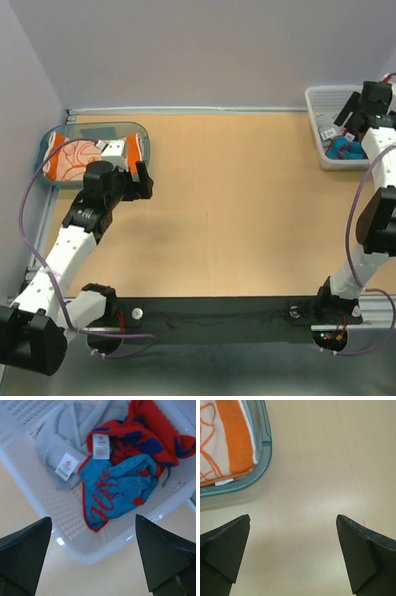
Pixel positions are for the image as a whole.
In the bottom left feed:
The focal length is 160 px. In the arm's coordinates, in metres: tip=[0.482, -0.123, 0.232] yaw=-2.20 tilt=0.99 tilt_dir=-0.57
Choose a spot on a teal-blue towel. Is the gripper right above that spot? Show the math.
Teal-blue towel: at (118, 489)
Where the gripper would land: (105, 518)
Gap right in the picture: about 0.027 m
Gap up in the picture: about 0.055 m
Picture right, in the arm's axes = (cos(yaw), sin(yaw)) = (cos(-2.20), sin(-2.20)) = (-0.589, -0.808)
Picture up, in the arm's axes = (-sin(yaw), cos(yaw)) = (0.808, -0.589)
Move = gap right * picture right + gap up * picture up = 0.027 * (-0.589, -0.808) + 0.055 * (0.808, -0.589) = (0.029, -0.054) m
New position = tip + move = (0.482, -0.123) + (0.029, -0.054) = (0.511, -0.177) m
Length of the move = sqrt(0.029^2 + (-0.054)^2) = 0.061 m
Lined up (within 0.02 m)? 0.061 >= 0.02, so no
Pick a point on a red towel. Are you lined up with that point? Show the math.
Red towel: at (150, 436)
Where the gripper would land: (105, 518)
Gap right in the picture: about 0.079 m
Gap up in the picture: about 0.129 m
Picture right, in the arm's axes = (cos(yaw), sin(yaw)) = (cos(-2.20), sin(-2.20)) = (-0.589, -0.808)
Picture up, in the arm's axes = (-sin(yaw), cos(yaw)) = (0.808, -0.589)
Move = gap right * picture right + gap up * picture up = 0.079 * (-0.589, -0.808) + 0.129 * (0.808, -0.589) = (0.058, -0.140) m
New position = tip + move = (0.482, -0.123) + (0.058, -0.140) = (0.540, -0.263) m
Length of the move = sqrt(0.058^2 + (-0.140)^2) = 0.152 m
Lined up (within 0.02 m)? 0.152 >= 0.02, so no
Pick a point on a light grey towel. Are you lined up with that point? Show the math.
Light grey towel: at (70, 429)
Where the gripper would land: (105, 518)
Gap right in the picture: about -0.064 m
Gap up in the picture: about 0.174 m
Picture right, in the arm's axes = (cos(yaw), sin(yaw)) = (cos(-2.20), sin(-2.20)) = (-0.589, -0.808)
Picture up, in the arm's axes = (-sin(yaw), cos(yaw)) = (0.808, -0.589)
Move = gap right * picture right + gap up * picture up = -0.064 * (-0.589, -0.808) + 0.174 * (0.808, -0.589) = (0.178, -0.051) m
New position = tip + move = (0.482, -0.123) + (0.178, -0.051) = (0.660, -0.174) m
Length of the move = sqrt(0.178^2 + (-0.051)^2) = 0.185 m
Lined up (within 0.02 m)? 0.185 >= 0.02, so no
